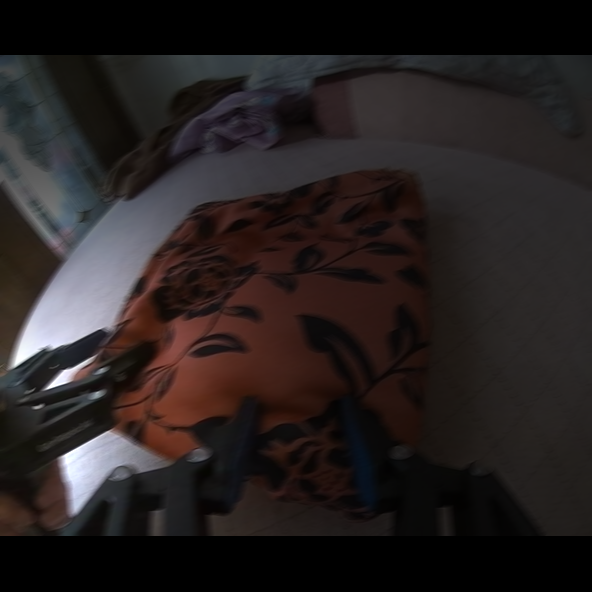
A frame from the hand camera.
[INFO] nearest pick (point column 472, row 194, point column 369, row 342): Point column 369, row 342
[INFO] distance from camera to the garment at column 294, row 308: 14 cm
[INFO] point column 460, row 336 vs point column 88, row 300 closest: Point column 460, row 336
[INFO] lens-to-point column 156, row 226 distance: 39 cm
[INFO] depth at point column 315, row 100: 47 cm
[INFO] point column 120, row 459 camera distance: 15 cm
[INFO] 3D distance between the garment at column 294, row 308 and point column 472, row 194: 29 cm
